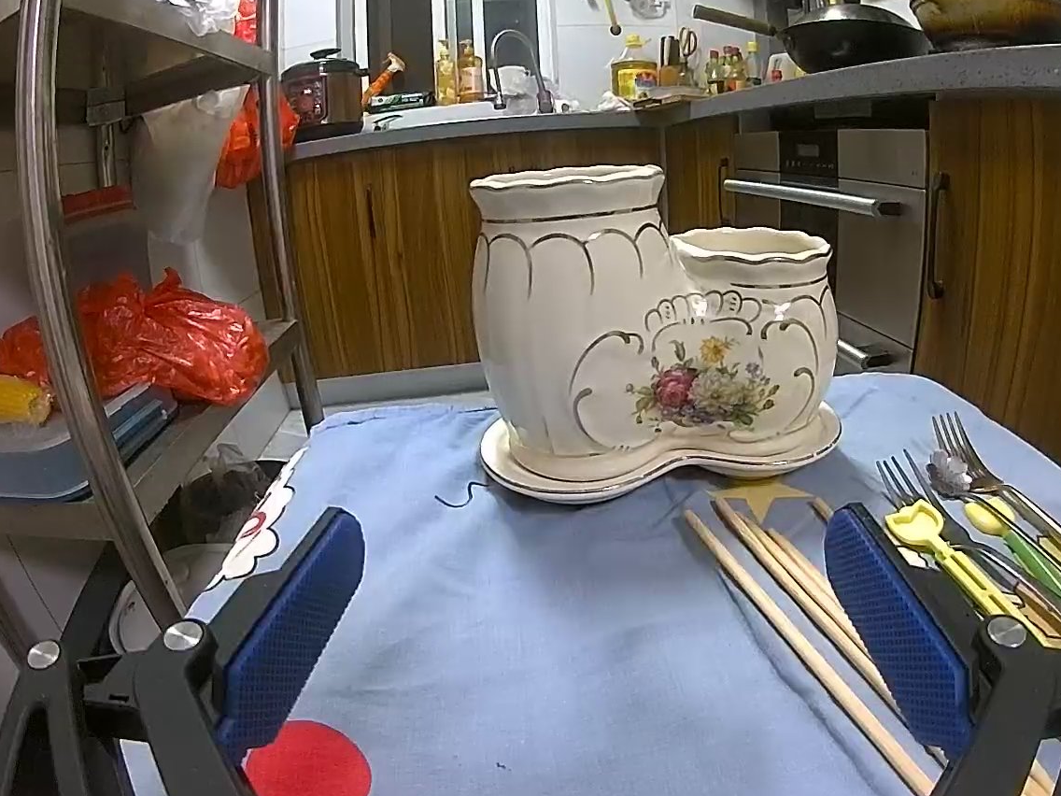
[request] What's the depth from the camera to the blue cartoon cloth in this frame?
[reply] 18.8 centimetres
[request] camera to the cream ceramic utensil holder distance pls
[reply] 23.0 centimetres
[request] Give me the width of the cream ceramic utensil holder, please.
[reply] 16.1 centimetres
